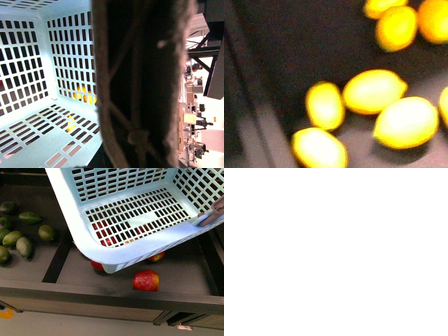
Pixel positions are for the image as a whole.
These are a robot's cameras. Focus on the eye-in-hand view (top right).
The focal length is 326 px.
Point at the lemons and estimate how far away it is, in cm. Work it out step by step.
Position in the image: (405, 122)
Opposite edges: (377, 139), (436, 109)
Span in the image = √((436 - 377)² + (139 - 109)²) = 66 px
True span ≈ 9.0 cm
Distance = focal length × true span / span in the image = 326 × 9.0 / 66 = 44.5 cm
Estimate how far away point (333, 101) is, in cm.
48.8
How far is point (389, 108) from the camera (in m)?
0.446
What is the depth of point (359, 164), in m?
0.450
